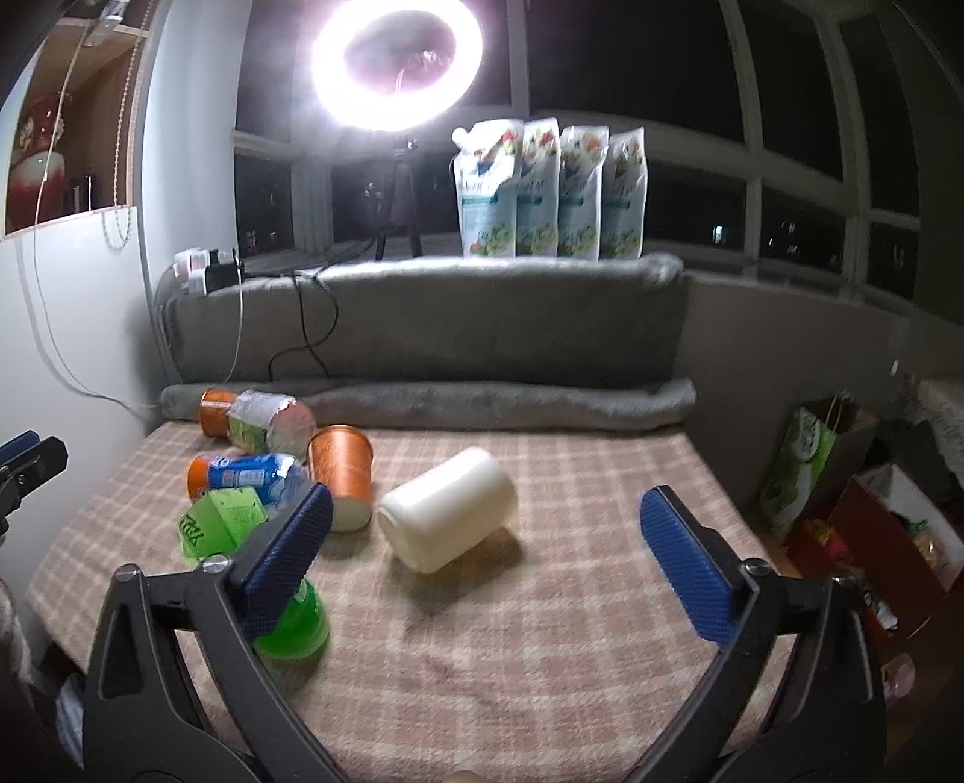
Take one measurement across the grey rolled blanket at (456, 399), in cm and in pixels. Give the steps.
Actual span ≈ 5.8 cm
Opposite edges: (456, 382), (456, 429)
Span in pixels = 429 − 382 = 47 px
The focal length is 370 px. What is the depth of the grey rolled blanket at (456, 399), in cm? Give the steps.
Depth = focal length × actual span ÷ span in pixels = 370 × 5.8 ÷ 47 = 45.7 cm
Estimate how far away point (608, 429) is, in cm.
44.2
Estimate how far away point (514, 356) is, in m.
0.472
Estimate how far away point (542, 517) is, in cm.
32.1
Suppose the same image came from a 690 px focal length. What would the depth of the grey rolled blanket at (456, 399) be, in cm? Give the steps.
Depth = focal length × actual span ÷ span in pixels = 690 × 5.8 ÷ 47 = 85.1 cm
